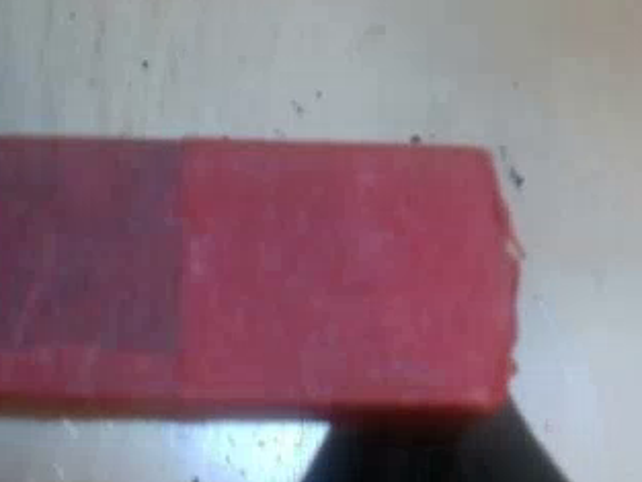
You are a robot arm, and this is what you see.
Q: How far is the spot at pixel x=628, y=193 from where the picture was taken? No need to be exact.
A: 31 centimetres
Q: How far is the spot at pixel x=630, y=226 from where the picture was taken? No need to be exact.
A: 31 centimetres
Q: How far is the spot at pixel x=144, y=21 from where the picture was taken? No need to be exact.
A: 30 centimetres
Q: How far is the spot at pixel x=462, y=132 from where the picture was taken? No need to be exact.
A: 31 centimetres
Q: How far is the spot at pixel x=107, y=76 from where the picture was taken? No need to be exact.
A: 29 centimetres
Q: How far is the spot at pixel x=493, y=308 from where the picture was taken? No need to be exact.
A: 9 centimetres
